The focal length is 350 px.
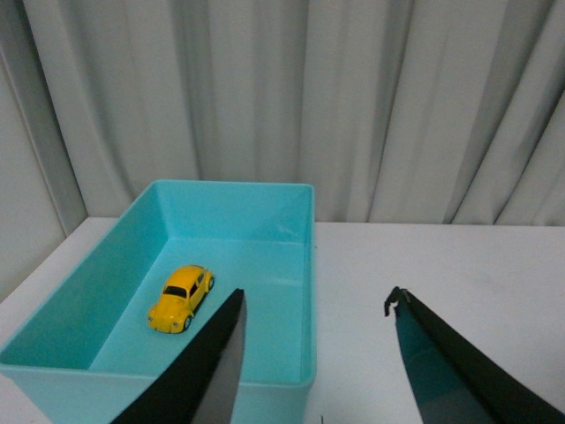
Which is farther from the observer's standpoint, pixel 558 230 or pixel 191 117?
pixel 558 230

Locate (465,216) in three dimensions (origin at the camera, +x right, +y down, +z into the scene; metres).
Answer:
(0.316, 0.000, 0.603)

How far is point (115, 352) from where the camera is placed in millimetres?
377

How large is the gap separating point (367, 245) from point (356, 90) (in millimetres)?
234

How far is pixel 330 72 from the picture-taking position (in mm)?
473

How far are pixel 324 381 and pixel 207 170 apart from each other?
36.5cm

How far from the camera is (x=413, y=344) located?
92 mm

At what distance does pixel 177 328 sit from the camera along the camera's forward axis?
15.14 inches

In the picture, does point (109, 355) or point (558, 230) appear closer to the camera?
point (109, 355)

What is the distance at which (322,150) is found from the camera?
0.539 m

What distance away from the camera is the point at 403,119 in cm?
50.1

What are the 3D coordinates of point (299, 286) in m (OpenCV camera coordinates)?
(0.023, 0.093, 0.472)

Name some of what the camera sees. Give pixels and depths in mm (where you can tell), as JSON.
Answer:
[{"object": "yellow beetle toy", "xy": [181, 298], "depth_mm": 400}, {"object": "turquoise bin", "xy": [266, 199]}]

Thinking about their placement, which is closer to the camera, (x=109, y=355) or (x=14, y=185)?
(x=109, y=355)

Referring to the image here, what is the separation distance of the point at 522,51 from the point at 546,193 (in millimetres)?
238

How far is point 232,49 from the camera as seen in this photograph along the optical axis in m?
0.462

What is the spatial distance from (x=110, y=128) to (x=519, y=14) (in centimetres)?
58.2

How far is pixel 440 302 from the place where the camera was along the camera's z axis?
1.499 ft
